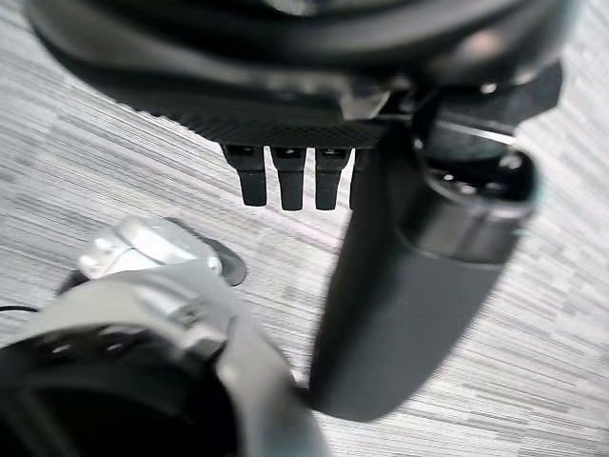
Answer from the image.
z offset the surface at (56, 272) from the surface at (415, 383) - 42.1 cm
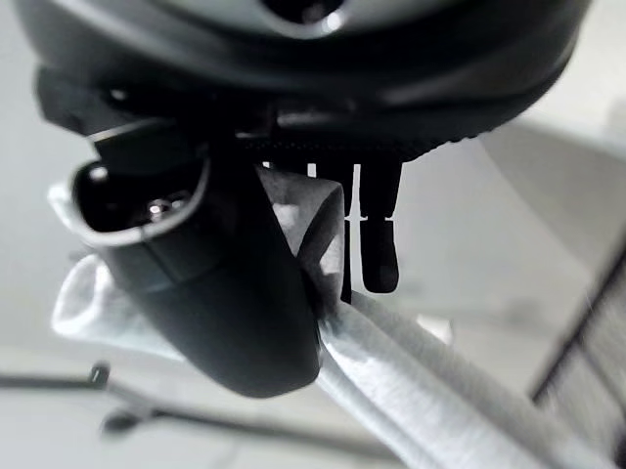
z offset the surface at (537, 242) from the surface at (425, 109) - 54.1 cm
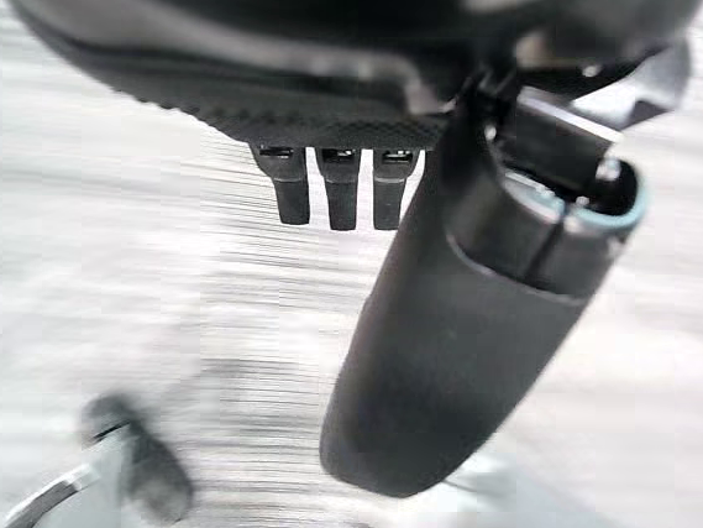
z offset the surface at (283, 252) from the surface at (498, 345) - 50.8 cm
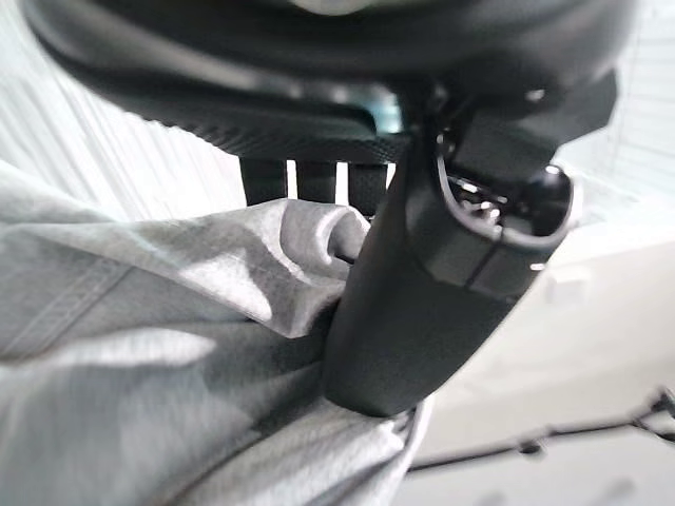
z offset the surface at (88, 455) from the surface at (97, 36) - 2.9 cm
